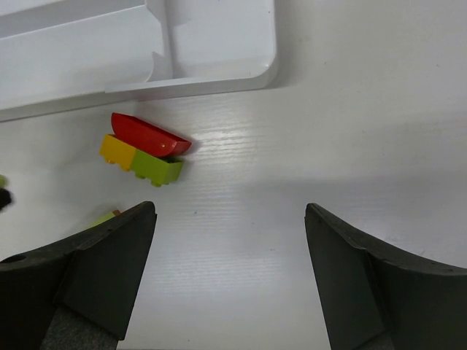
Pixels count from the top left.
The white tray at column 74, row 54 is the goal: which vertical direction on screen gets the yellow lego at column 115, row 151 there?
Answer: Up
Can you confirm whether the gripper is to the right of the white tray at column 74, row 54? Return a boolean.
Answer: True
left or right: which way must the yellow lego at column 115, row 151 be moved to line up with the gripper?
Answer: Right
